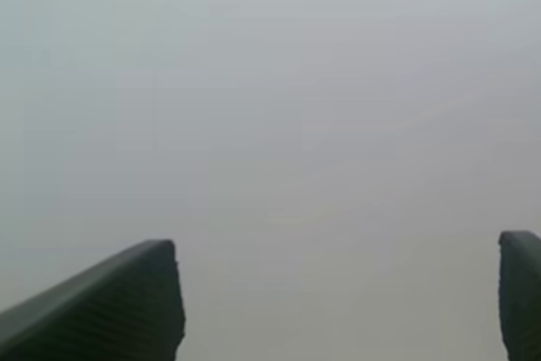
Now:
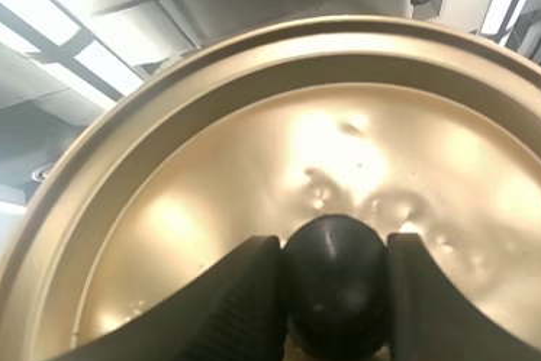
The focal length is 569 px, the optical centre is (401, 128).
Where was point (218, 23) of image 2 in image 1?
out of view
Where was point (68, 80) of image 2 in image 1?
out of view
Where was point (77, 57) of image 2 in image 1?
out of view
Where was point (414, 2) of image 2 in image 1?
out of view
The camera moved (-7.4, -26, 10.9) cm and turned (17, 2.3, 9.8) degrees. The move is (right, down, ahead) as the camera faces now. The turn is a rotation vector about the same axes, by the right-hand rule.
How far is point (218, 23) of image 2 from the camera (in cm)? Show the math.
In image 1: out of view, so can't triangulate
Depth by eye ≈ 248.3 cm
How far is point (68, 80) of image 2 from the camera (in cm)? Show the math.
In image 1: out of view, so can't triangulate
Depth by eye ≈ 223.1 cm
